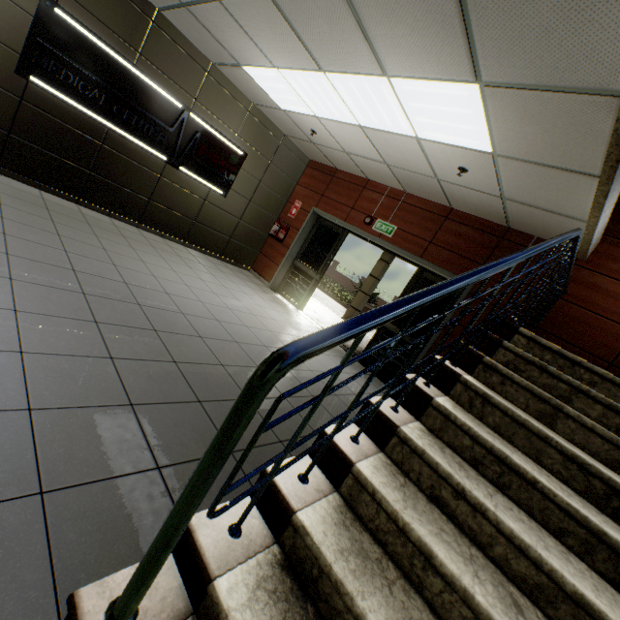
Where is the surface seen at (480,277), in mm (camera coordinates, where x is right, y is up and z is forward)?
(797, 152, 1453)

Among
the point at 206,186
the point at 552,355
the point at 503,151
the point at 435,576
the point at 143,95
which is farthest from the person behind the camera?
the point at 206,186

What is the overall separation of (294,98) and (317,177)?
108 inches

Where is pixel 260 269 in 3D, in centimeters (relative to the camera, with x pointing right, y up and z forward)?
(-132, 107, 823)

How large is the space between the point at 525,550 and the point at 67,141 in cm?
690

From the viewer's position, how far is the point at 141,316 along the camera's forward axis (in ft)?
10.0

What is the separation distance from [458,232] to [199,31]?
515 centimetres

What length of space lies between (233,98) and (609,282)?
692 cm

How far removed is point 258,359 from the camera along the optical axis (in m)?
3.62

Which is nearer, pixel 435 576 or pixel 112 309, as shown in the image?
pixel 435 576

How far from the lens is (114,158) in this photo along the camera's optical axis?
5336 millimetres

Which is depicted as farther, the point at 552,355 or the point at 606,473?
the point at 552,355

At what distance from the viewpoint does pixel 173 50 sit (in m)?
5.11

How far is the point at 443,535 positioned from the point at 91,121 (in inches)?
263

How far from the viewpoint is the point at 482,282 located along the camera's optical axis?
64.3 inches

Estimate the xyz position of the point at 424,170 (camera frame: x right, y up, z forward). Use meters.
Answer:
(1.75, 2.12, 4.74)

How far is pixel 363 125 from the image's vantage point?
4.47 m

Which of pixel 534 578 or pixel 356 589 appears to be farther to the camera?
pixel 534 578

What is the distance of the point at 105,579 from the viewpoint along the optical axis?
39.6 inches

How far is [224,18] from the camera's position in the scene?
3900 mm

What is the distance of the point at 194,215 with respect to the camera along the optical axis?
672 cm

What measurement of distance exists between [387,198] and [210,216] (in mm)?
3887

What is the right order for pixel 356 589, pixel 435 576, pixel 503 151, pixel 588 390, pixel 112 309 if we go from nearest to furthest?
pixel 356 589 → pixel 435 576 → pixel 588 390 → pixel 112 309 → pixel 503 151
